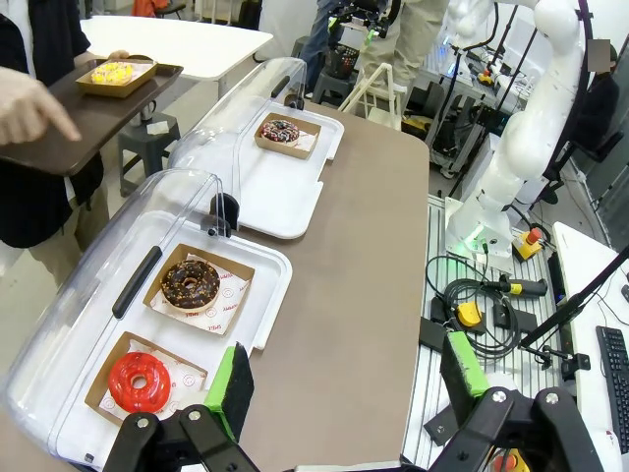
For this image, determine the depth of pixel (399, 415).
498 mm
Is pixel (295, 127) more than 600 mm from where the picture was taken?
Yes
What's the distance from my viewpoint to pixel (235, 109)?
628 mm
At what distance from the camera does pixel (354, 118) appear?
1012 mm
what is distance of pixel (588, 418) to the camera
602 mm
